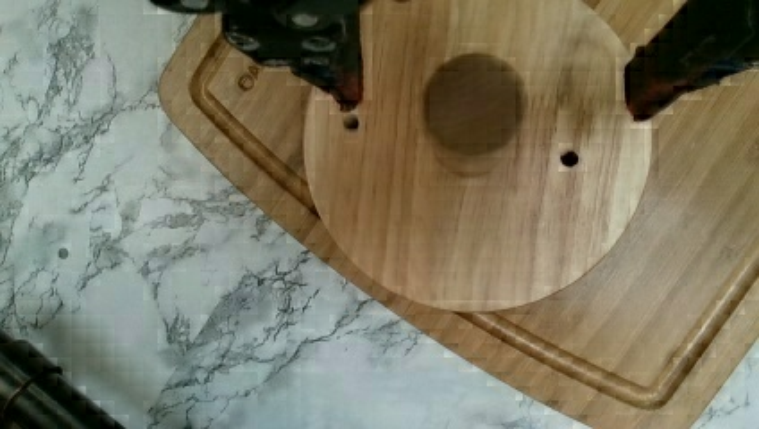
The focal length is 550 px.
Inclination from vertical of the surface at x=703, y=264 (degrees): 86 deg
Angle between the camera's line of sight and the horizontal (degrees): 80 deg
